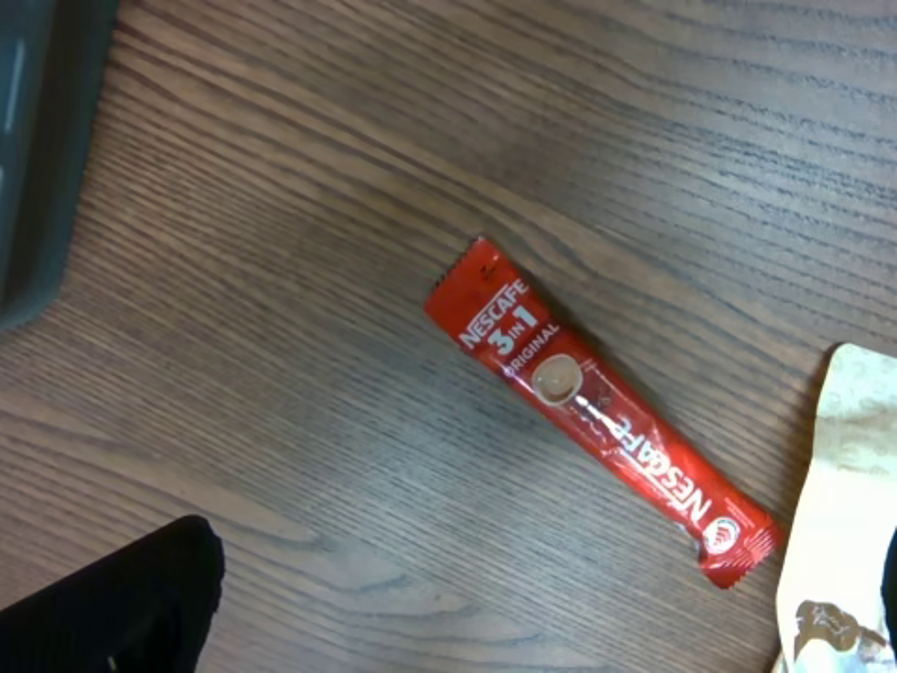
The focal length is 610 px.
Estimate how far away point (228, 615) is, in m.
0.270
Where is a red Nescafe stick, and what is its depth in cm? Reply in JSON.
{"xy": [486, 309], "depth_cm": 20.9}
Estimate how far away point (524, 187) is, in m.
0.205
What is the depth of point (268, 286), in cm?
22.3
